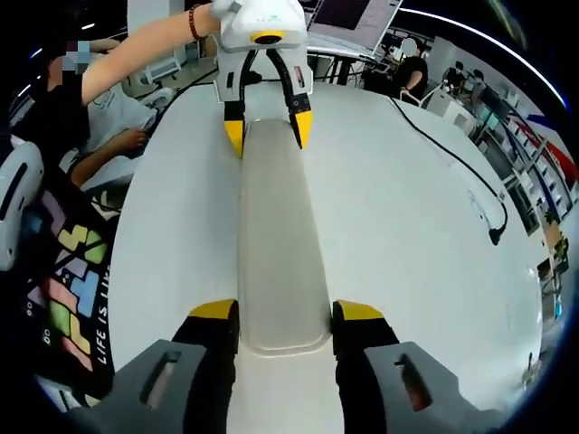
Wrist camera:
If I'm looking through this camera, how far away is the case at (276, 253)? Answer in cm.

12.2 cm

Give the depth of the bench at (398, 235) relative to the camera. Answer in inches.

7.4 in

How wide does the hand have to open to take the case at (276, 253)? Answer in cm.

5.5 cm

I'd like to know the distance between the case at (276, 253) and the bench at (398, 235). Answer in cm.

14.7 cm

